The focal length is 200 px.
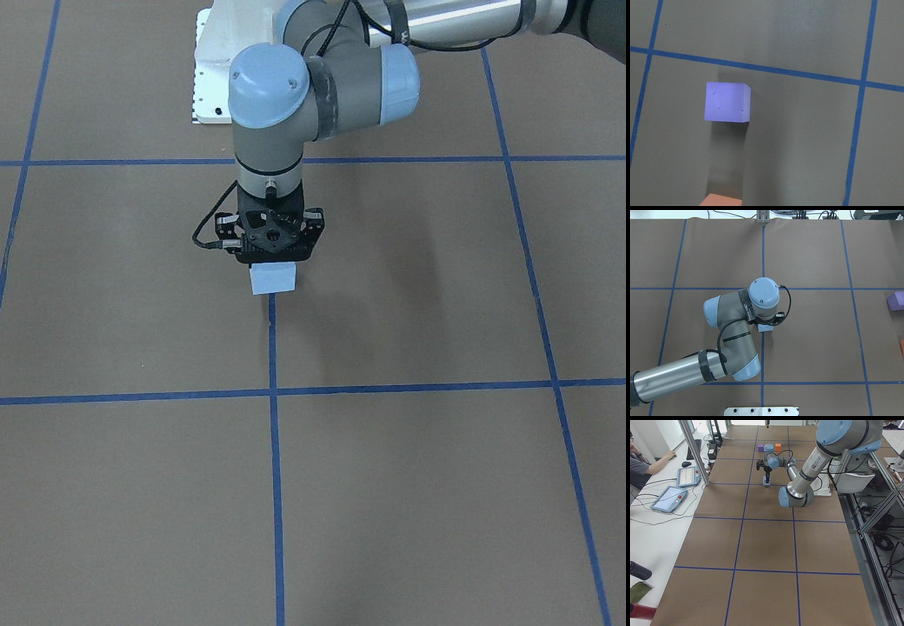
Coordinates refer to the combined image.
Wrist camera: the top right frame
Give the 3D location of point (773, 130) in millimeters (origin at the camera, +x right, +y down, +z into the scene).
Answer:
(11, 51, 357)

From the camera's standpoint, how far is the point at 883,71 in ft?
1.145

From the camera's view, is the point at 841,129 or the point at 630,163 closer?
the point at 841,129

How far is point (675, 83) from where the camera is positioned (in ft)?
1.225

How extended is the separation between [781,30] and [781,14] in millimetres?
30

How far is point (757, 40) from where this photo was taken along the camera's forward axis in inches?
14.46

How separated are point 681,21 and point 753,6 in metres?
0.142

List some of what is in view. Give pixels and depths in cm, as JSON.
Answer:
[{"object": "purple block", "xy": [727, 103], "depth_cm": 30.5}]

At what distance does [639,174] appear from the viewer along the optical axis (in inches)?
14.53

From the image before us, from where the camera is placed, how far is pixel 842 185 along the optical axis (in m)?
0.344

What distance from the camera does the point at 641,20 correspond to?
0.384m

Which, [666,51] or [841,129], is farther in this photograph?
[666,51]

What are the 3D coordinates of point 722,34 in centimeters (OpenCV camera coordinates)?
(-8.3, -12.8, 37.2)

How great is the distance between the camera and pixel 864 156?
1.128 ft

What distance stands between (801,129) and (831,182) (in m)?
0.105

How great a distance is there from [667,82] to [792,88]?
23.5cm

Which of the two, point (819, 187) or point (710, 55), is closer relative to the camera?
point (819, 187)

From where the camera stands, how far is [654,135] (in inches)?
14.60
